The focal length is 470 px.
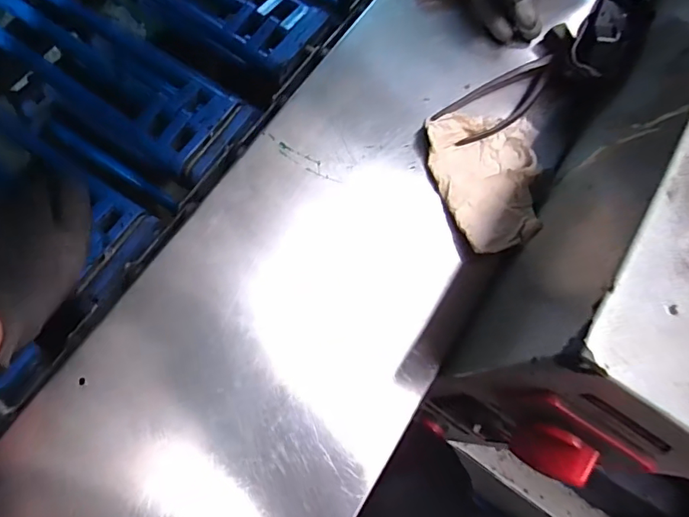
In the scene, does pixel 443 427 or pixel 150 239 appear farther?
pixel 443 427

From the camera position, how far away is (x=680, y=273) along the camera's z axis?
24.2cm

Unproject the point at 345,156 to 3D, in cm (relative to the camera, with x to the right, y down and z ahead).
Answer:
(-0.1, -8.9, 40.8)

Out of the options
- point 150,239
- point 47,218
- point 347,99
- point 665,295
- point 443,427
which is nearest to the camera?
point 665,295

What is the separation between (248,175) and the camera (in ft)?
1.25

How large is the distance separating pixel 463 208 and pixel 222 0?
0.37 metres

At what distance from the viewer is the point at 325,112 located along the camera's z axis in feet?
1.38

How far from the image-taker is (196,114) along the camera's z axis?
1.403ft

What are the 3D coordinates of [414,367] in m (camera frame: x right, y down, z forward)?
(0.050, 0.081, 0.371)

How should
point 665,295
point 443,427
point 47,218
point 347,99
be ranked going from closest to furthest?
point 665,295
point 47,218
point 347,99
point 443,427

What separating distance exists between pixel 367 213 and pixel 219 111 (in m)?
0.17

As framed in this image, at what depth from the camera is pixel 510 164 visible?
42.0 cm

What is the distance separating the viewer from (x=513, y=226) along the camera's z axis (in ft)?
1.31

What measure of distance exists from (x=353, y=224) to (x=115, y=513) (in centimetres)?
35.9

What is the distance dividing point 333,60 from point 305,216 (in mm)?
158

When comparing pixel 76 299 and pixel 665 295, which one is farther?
pixel 76 299

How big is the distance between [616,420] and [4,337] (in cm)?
35.2

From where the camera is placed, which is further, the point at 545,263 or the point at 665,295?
the point at 545,263

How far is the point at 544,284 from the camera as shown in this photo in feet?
1.22

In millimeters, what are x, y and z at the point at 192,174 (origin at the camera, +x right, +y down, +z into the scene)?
(-138, -76, 409)

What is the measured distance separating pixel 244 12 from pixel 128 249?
275mm

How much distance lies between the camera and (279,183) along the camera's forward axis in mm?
388

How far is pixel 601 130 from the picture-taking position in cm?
41.6
